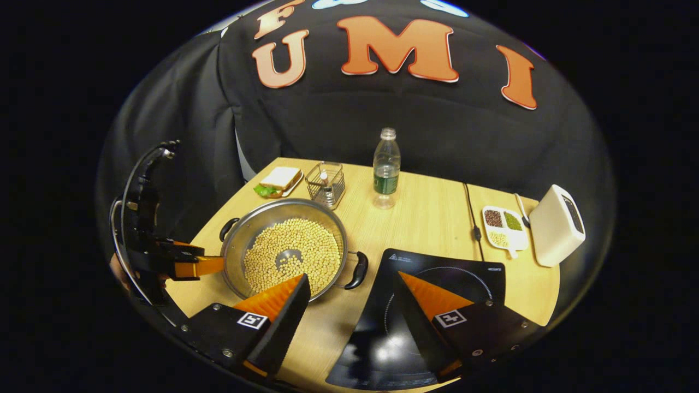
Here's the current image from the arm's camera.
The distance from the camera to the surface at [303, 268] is 32.6 centimetres.
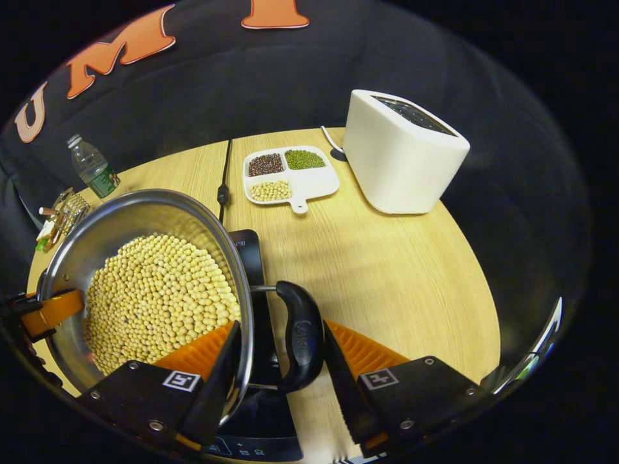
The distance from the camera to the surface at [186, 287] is 16.8 centimetres.
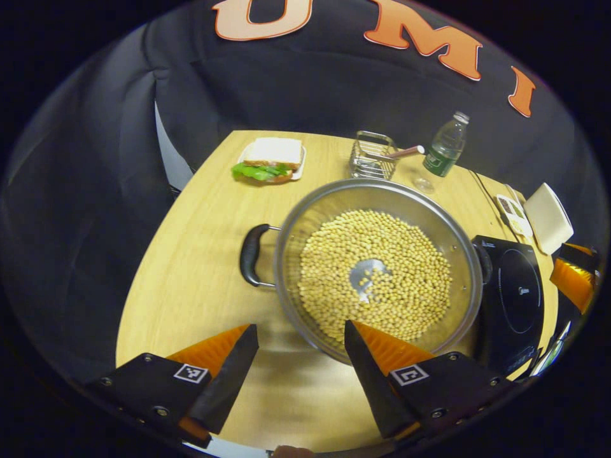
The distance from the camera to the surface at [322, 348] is 15.0 centimetres.
